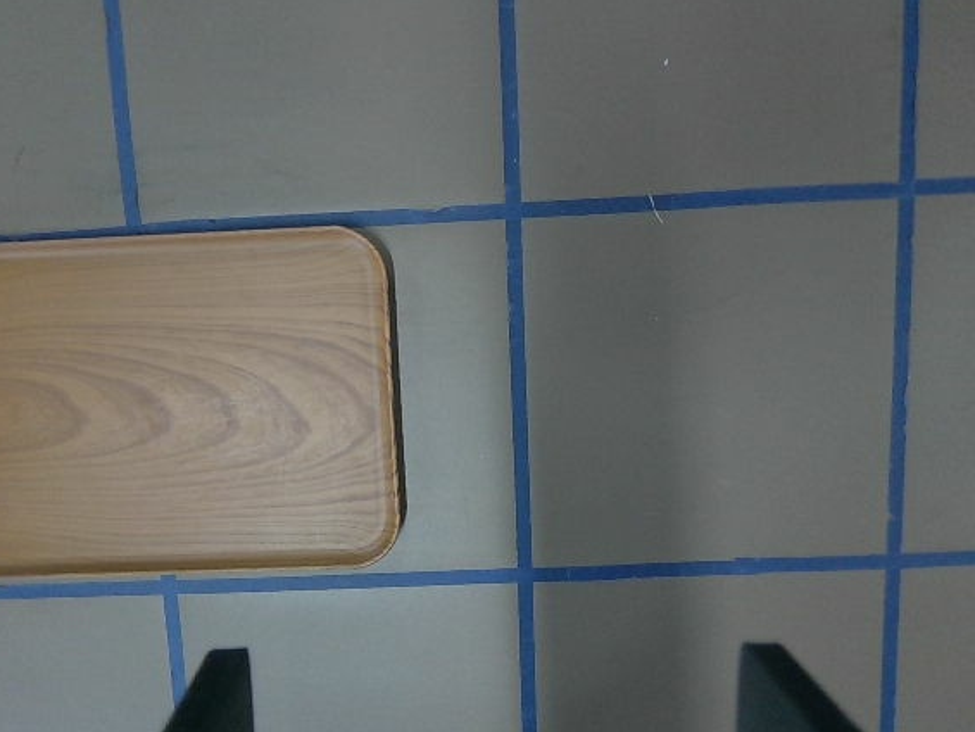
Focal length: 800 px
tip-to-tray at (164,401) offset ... left by 189 mm, then up by 1 mm, then forward by 371 mm
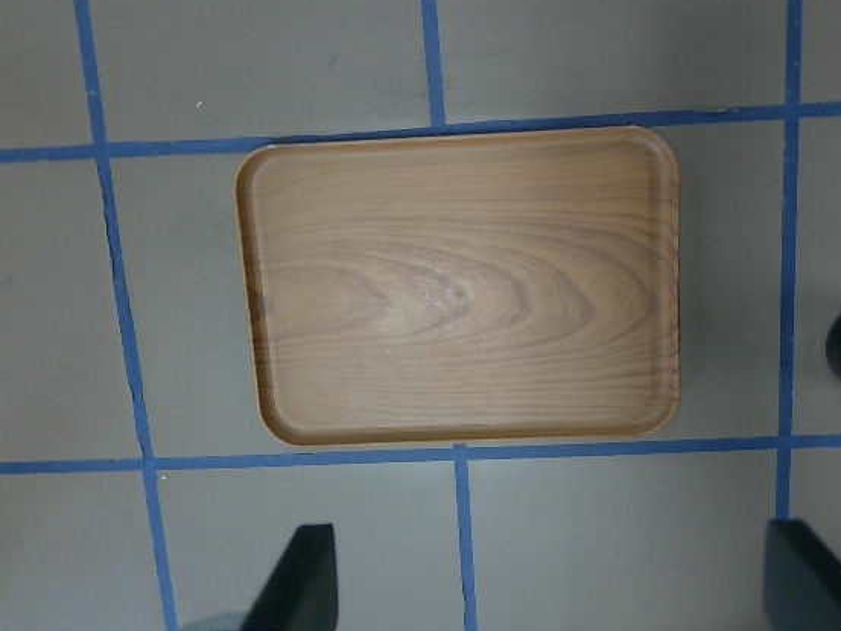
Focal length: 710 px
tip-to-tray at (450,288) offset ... left by 44 mm, then up by 16 mm, then forward by 357 mm
